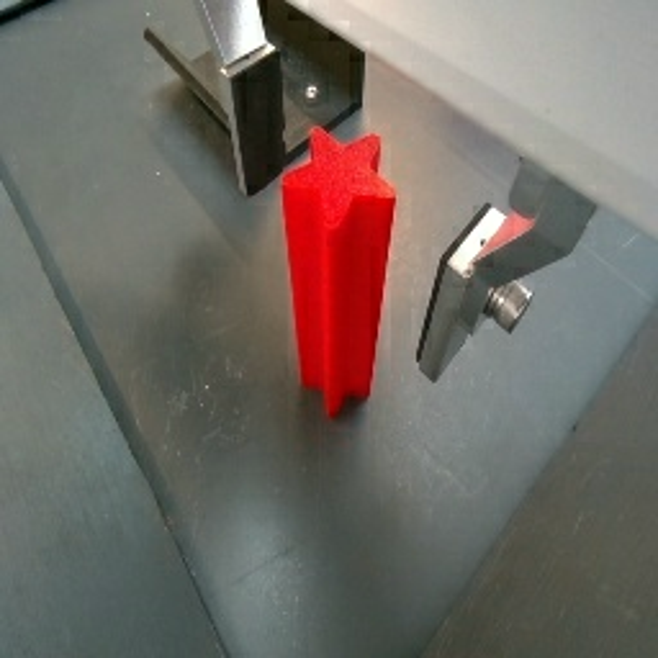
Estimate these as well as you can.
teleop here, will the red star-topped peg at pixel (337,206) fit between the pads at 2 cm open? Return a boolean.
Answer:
false
